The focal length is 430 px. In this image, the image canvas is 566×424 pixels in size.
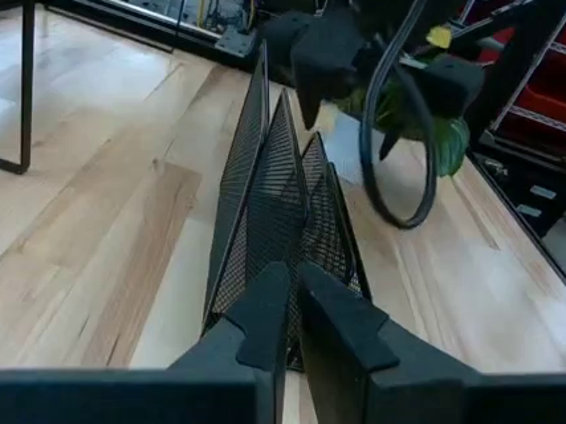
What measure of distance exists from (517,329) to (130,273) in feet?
1.088

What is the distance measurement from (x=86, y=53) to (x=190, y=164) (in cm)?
24.7

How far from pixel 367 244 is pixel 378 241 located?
1.5 cm

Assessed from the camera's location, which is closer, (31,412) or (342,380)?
(31,412)

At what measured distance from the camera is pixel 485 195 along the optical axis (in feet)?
2.076

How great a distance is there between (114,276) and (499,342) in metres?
0.307

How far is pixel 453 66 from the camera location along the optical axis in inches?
12.80

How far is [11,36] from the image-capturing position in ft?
1.503

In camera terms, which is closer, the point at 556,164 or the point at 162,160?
the point at 162,160

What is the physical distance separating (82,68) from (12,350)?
355 millimetres

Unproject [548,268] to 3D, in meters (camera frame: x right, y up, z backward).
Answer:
(0.305, -0.065, -0.515)

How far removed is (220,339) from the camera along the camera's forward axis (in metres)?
0.066

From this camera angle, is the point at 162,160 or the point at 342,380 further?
the point at 162,160

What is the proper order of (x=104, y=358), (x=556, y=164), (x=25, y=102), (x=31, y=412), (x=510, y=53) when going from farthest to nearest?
1. (x=556, y=164)
2. (x=510, y=53)
3. (x=25, y=102)
4. (x=104, y=358)
5. (x=31, y=412)

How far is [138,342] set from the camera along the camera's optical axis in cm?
22.1

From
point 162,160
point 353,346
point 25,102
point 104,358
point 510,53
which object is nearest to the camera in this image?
point 353,346

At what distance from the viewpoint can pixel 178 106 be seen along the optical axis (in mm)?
454

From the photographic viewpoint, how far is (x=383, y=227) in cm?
45.3

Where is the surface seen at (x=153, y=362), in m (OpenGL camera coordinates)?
(-0.066, -0.077, -0.215)

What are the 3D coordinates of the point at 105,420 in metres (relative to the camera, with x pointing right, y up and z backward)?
(-0.015, -0.018, -0.035)

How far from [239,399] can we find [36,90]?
1.458 ft

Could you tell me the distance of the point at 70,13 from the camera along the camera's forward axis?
0.612 m

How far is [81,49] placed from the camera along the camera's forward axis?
50.2 cm
